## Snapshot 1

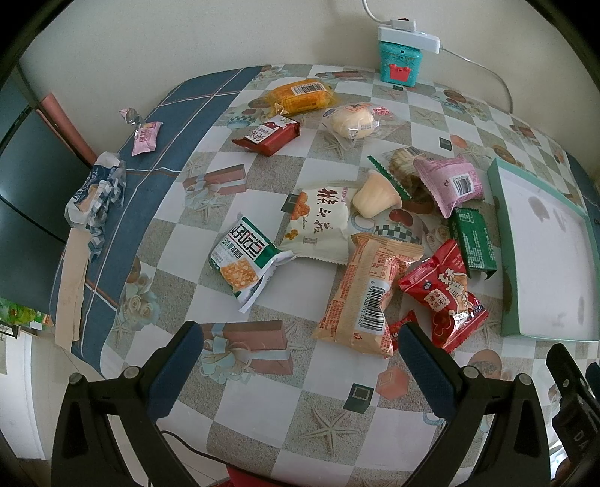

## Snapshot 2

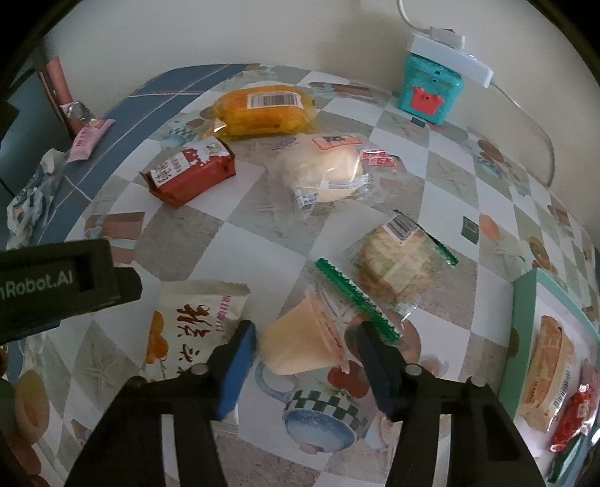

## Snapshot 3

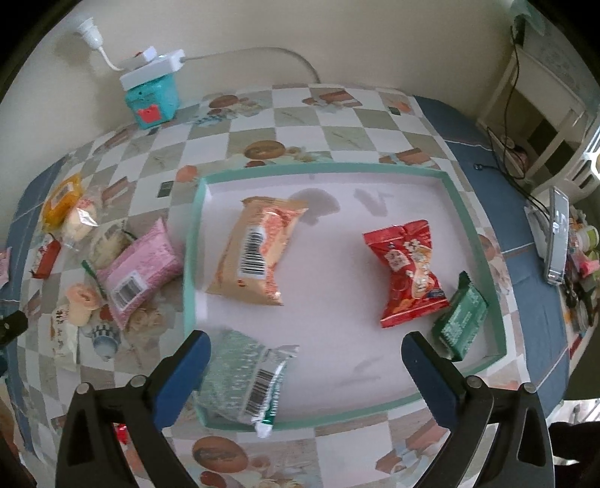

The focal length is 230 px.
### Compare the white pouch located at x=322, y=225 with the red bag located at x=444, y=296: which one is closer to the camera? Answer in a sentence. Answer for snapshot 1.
Of the white pouch located at x=322, y=225 and the red bag located at x=444, y=296, the lower depth value goes to the red bag.

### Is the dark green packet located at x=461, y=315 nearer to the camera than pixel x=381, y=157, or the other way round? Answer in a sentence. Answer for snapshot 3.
Of the two, pixel x=381, y=157 and the dark green packet located at x=461, y=315, the one nearest the camera is the dark green packet located at x=461, y=315.

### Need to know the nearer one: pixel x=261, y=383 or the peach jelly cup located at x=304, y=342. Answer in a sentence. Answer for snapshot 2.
Checking pixel x=261, y=383 against the peach jelly cup located at x=304, y=342, the one with less depth is the peach jelly cup located at x=304, y=342.

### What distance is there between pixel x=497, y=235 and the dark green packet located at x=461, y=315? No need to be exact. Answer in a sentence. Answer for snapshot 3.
In the real scene, pixel x=497, y=235 and the dark green packet located at x=461, y=315 are separated by 18 centimeters, point to point.

